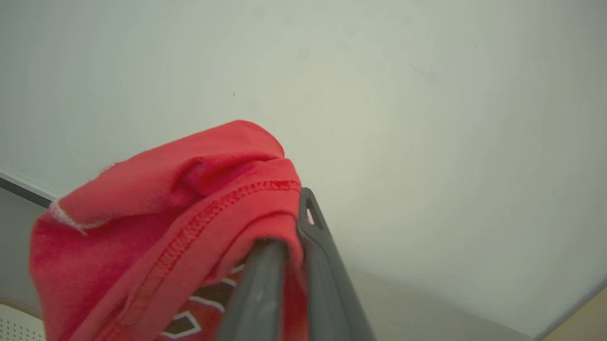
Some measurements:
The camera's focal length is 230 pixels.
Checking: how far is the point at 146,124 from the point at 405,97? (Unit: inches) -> 22.4 in
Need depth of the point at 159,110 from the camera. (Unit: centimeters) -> 50.5 cm
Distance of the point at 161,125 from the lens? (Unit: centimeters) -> 51.2 cm
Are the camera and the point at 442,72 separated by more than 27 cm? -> yes
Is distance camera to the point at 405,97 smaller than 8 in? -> no
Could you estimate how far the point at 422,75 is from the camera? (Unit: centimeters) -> 44.5 cm
